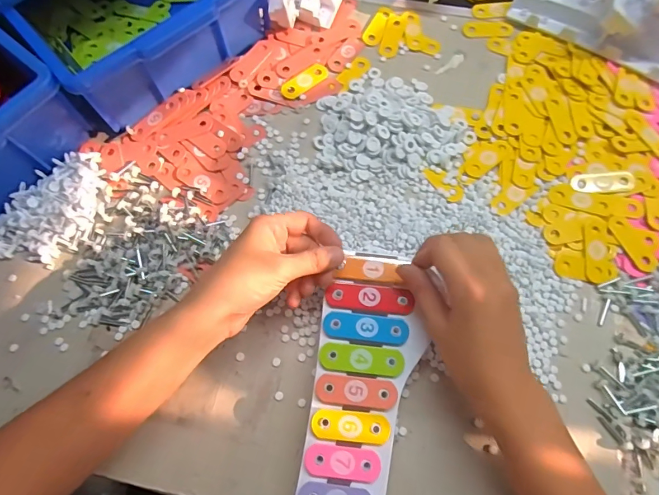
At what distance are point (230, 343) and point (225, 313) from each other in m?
0.09

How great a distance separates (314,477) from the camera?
0.32m

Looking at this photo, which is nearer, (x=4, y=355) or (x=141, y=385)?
(x=141, y=385)

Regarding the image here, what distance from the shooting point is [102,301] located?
403 mm

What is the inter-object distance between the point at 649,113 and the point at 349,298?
0.41 m

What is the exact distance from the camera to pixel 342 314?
0.36 metres

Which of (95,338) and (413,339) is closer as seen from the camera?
(413,339)

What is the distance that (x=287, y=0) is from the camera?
0.45 meters

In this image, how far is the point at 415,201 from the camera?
441 millimetres

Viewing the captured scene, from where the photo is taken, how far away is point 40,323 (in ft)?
1.30

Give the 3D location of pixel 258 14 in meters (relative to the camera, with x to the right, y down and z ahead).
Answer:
(-0.085, -0.281, 0.485)

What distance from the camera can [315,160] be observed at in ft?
1.50

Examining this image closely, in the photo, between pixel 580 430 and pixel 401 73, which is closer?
pixel 580 430

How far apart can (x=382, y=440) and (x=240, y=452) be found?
12.9cm

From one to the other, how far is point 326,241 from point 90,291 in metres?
0.25

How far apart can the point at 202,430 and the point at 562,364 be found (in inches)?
13.44

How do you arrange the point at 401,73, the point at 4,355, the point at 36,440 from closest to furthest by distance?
the point at 36,440 < the point at 4,355 < the point at 401,73

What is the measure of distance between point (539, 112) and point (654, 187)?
0.14 metres

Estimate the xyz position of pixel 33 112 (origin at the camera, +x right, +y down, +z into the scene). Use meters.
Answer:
(-0.285, -0.130, 0.388)

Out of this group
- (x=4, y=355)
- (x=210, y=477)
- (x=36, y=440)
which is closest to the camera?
(x=36, y=440)

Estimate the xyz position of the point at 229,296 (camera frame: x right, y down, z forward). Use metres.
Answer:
(-0.078, 0.038, 0.312)

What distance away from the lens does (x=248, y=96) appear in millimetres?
481

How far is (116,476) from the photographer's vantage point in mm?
345
